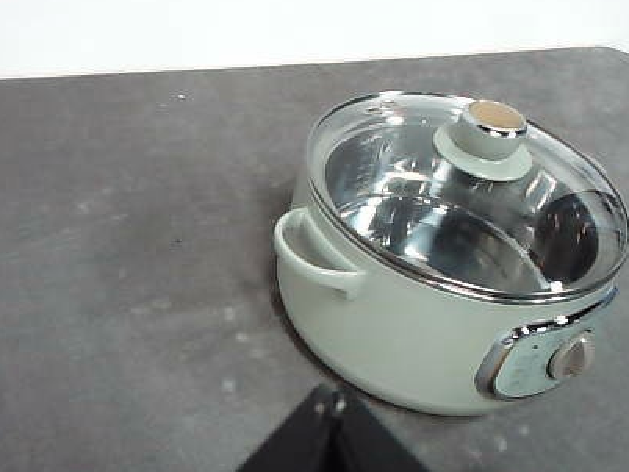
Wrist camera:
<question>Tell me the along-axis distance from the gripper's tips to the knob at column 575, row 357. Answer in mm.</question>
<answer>301 mm</answer>
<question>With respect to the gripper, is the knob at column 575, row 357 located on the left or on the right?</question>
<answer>right</answer>
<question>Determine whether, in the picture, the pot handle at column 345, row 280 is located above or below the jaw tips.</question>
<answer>above</answer>
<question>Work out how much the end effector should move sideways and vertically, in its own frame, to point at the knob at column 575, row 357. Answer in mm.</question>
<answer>right: 159 mm, down: 148 mm</answer>
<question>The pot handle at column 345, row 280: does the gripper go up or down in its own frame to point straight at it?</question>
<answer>down</answer>
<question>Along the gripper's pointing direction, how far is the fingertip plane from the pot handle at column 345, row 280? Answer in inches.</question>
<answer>11.6 in</answer>
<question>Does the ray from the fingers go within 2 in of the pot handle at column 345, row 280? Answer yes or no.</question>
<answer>no</answer>
